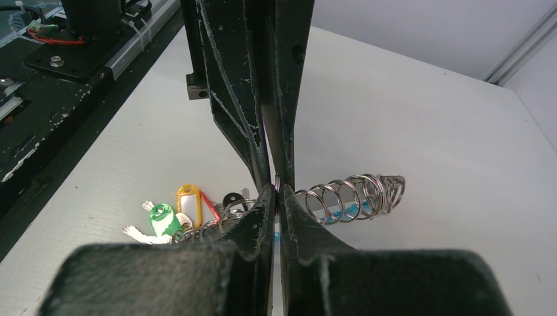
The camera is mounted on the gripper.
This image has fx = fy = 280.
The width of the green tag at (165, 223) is 2.2 centimetres.
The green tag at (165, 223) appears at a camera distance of 25.0 centimetres.
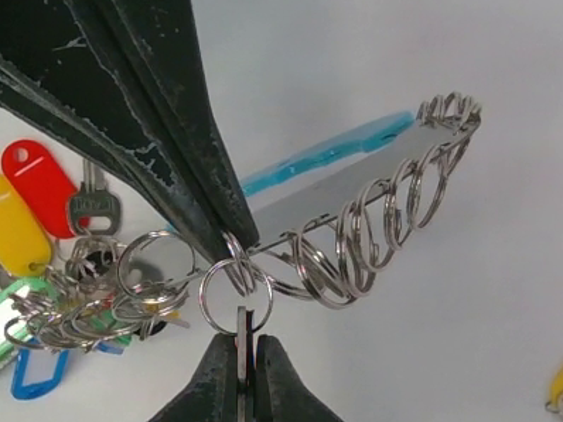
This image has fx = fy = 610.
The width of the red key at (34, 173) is 2.2 centimetres.
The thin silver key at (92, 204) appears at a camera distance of 27.4 centimetres.
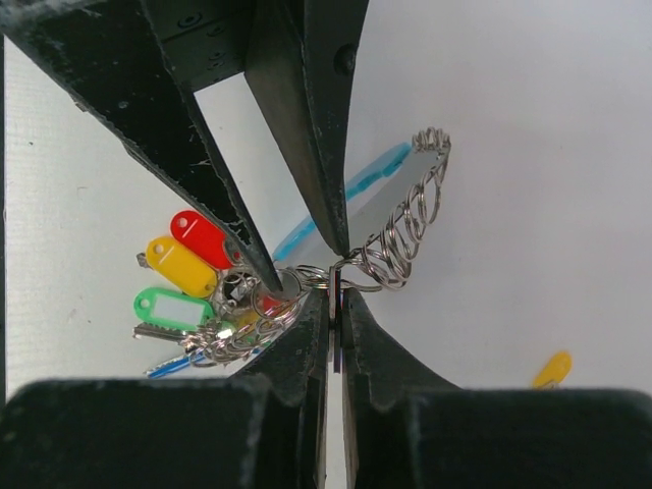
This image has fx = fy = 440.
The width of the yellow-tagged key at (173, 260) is 2.2 centimetres.
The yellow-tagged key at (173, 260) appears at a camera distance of 27.2 centimetres.
